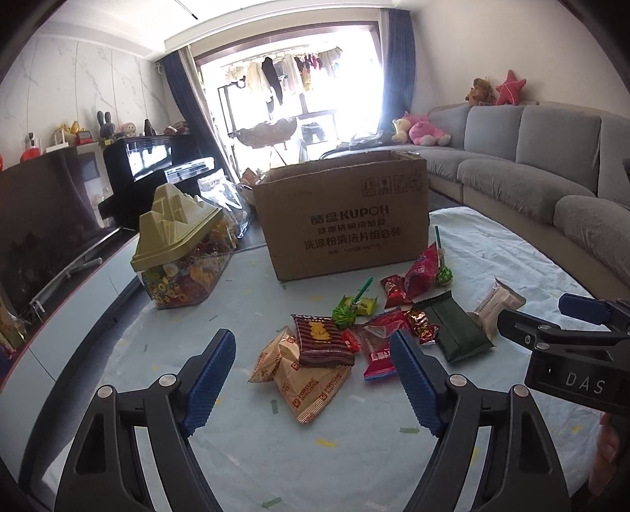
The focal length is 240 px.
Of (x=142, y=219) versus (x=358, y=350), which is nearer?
(x=358, y=350)

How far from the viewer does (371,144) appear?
6.497 feet

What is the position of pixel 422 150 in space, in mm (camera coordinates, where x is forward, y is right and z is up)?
(1592, 865, 919)

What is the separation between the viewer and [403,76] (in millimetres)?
2035

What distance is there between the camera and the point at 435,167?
1365 millimetres

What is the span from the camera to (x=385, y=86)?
2.110 meters

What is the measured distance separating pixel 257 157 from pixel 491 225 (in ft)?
13.263

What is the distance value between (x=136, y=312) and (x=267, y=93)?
3107mm

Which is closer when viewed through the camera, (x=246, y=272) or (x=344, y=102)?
(x=246, y=272)

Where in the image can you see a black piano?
[157, 166]

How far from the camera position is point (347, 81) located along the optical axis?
2771 mm

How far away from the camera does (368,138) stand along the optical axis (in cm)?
204.9

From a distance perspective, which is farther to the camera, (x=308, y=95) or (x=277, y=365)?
(x=308, y=95)

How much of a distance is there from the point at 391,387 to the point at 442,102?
123.29 inches

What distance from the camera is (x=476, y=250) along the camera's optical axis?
1.072ft

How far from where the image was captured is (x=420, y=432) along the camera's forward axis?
0.136m

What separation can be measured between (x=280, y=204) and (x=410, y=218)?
0.175m

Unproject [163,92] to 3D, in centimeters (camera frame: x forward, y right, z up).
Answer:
(200.1, -186.7, 219.7)
